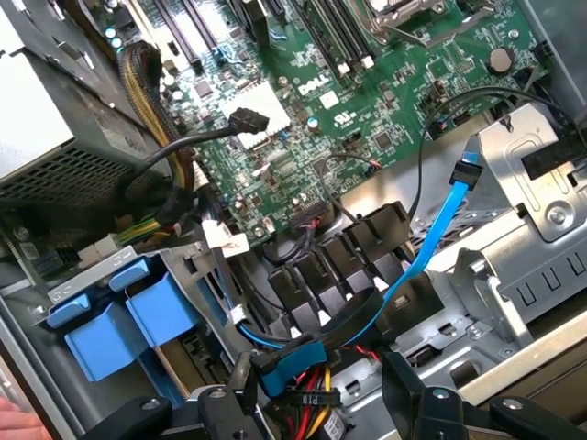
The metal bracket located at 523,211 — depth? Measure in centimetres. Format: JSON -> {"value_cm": 23.3}
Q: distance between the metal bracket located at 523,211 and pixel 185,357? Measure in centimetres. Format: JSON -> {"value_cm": 22.3}
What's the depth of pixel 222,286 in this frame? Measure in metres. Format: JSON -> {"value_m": 0.236}
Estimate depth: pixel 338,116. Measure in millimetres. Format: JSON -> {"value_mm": 307}
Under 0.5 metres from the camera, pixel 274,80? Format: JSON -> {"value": true}
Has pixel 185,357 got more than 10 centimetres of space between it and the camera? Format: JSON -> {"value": true}
